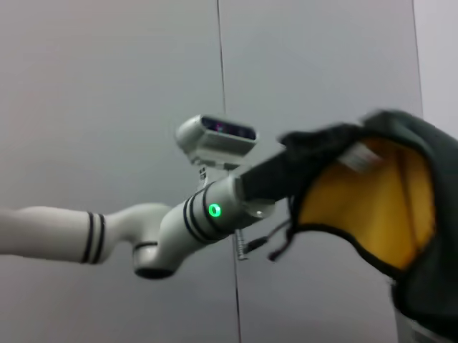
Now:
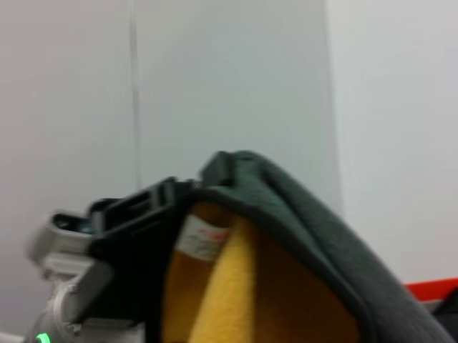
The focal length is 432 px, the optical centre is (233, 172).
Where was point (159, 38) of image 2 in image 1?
[252, 21]
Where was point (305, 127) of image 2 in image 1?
[396, 102]
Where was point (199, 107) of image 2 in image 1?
[288, 86]
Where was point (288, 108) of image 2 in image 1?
[379, 84]
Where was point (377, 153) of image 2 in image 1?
out of view
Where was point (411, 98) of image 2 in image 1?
out of view
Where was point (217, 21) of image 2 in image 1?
out of view
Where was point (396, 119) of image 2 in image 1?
out of view
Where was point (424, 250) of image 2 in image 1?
out of view
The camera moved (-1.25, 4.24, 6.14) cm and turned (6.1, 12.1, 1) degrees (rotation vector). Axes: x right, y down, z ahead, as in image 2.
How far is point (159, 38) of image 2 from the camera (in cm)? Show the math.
In image 1: (252, 21)
Lens distortion: small
With the camera's turn undone = (252, 21) rotated by (-6.1, -12.1, -1) degrees = (159, 70)
Shift in y = 70 - 38 = 32 px
Pixels from centre = 70 - 172 = -102 px
Depth = (focal length * move down - pixels from centre * move ahead) / shift = (432 * 4.24 - (-102) * 6.14) / 32 = (1831.68 - (-626.28)) / 32 = 2457.96 / 32 = 76.8 cm
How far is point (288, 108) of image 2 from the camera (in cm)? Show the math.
In image 1: (379, 84)
Lens distortion: small
With the camera's turn undone = (379, 84) rotated by (-6.1, -12.1, -1) degrees = (280, 133)
Shift in y = 133 - 108 = 25 px
Pixels from centre = 133 - 172 = -39 px
Depth = (focal length * move down - pixels from centre * move ahead) / shift = (432 * 4.24 - (-39) * 6.14) / 25 = (1831.68 - (-239.46)) / 25 = 2071.14 / 25 = 82.8 cm
